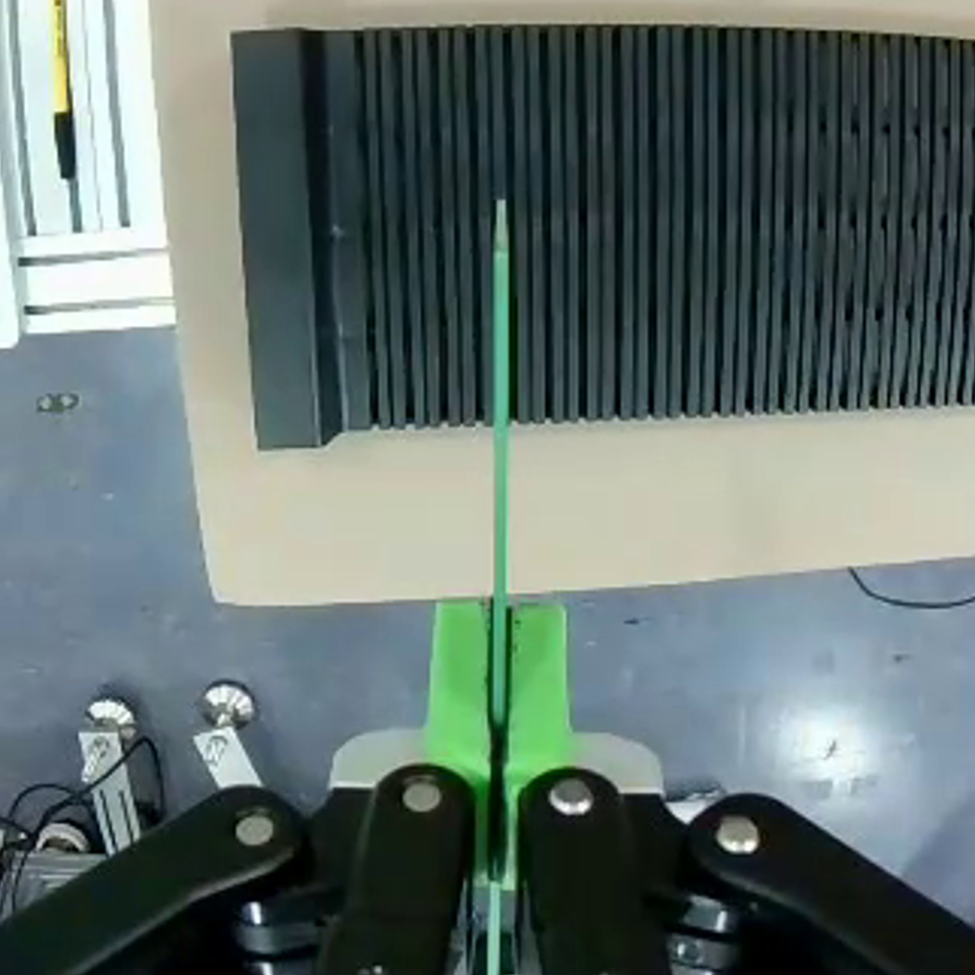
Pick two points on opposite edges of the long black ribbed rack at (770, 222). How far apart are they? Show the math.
Real size ≈ 17.7 cm
Opposite edges: (727, 29), (744, 413)
Size in pixels = √((744 − 727)² + (413 − 29)²) = 384 px
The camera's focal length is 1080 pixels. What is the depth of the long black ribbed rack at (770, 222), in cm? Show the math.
Distance = focal length × real size / size in pixels = 1080 × 17.7 / 384 = 49.8 cm
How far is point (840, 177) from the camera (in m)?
0.472
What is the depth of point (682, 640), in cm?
156.5
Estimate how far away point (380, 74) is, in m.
0.449
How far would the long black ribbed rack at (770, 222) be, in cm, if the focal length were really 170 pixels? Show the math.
Distance = focal length × real size / size in pixels = 170 × 17.7 / 384 = 7.8 cm
